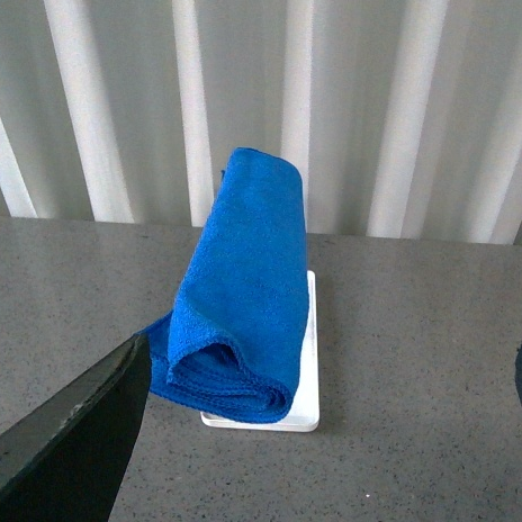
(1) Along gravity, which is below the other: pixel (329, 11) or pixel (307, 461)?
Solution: Pixel (307, 461) is lower.
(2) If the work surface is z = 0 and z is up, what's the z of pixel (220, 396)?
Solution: It's 116mm up.
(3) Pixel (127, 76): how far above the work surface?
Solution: It's 228mm up.
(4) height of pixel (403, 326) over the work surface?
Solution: It's 0mm up.
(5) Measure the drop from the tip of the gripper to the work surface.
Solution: The drop is 271mm.
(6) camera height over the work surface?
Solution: It's 341mm up.
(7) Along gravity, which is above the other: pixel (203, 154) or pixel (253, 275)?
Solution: It's pixel (253, 275).
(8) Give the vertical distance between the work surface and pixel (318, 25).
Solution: Its height is 302mm.
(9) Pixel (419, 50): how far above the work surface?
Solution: It's 279mm up.
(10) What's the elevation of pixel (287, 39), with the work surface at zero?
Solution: It's 284mm up.
